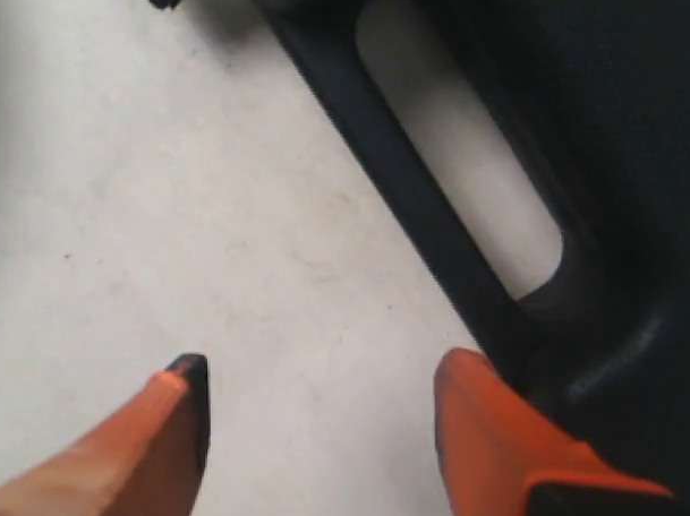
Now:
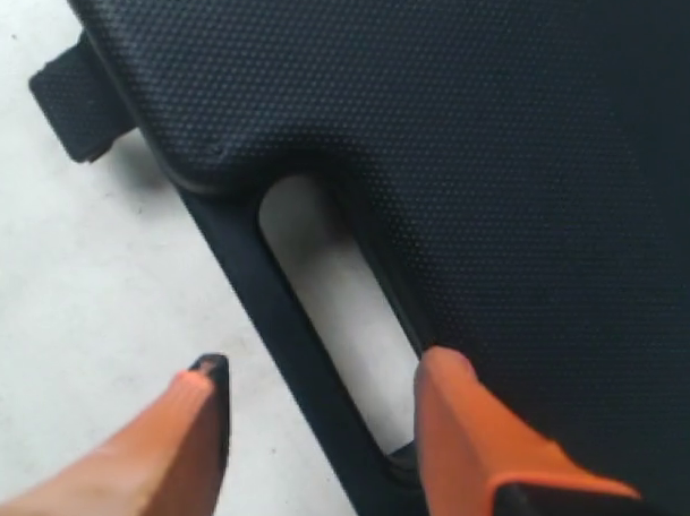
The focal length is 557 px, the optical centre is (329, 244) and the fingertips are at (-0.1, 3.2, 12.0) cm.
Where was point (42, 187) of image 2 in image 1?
[129, 49]
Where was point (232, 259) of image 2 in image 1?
[332, 93]
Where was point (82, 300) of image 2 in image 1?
[184, 168]
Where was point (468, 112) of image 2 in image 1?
out of view
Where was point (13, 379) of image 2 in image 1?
[133, 253]
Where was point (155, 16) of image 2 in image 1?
out of view
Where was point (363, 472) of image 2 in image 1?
[490, 311]
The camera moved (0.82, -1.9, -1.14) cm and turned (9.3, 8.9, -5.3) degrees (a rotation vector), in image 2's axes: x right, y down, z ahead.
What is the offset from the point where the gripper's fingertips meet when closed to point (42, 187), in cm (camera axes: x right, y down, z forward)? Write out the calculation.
In image 1: (129, 49)
Lens distortion: small
Without the rotation = (129, 49) rotated by (-9.3, -8.9, 5.3) degrees = (53, 115)
Parallax in y = 115 - 187 = -72 px
Pixels from centre = 115 - 244 = -129 px
Depth = (focal length * move down - pixels from centre * move ahead) / parallax = (557 * (-1.9) - (-129) * (-1.14)) / (-72) = (-1058.3 - 147.06) / (-72) = -1205.36 / (-72) = 16.7 cm
Right of the camera = (x - centre x) * depth / focal length = (42 - 329) * 16.7 / 557 = -8.6 cm
Down from the camera = (y - centre y) * depth / focal length = (187 - 244) * 16.7 / 557 = -1.7 cm
From the fingertips = (right, down, depth) - fingertips = (-8.6, -1.7, 16.7) - (-0.1, 3.2, 12.0) = (-8.5, -4.9, 4.7) cm
Between the fingers? no
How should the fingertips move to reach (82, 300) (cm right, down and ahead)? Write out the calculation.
In image 1: (184, 168)
Lens distortion: small
Without the rotation = (184, 168) rotated by (-9.3, -8.9, 5.3) degrees = (93, 240)
Parallax in y = 240 - 300 = -60 px
Pixels from centre = 240 - 244 = -4 px
Depth = (focal length * move down - pixels from centre * move ahead) / parallax = (557 * (-1.9) - (-4) * (-1.14)) / (-60) = (-1058.3 - 4.56) / (-60) = -1062.86 / (-60) = 17.7 cm
Right of the camera = (x - centre x) * depth / focal length = (82 - 329) * 17.7 / 557 = -7.8 cm
Down from the camera = (y - centre y) * depth / focal length = (300 - 244) * 17.7 / 557 = 1.8 cm
From the fingertips = (right, down, depth) - fingertips = (-7.8, 1.8, 17.7) - (-0.1, 3.2, 12.0) = (-7.7, -1.4, 5.7) cm
Between the fingers? no
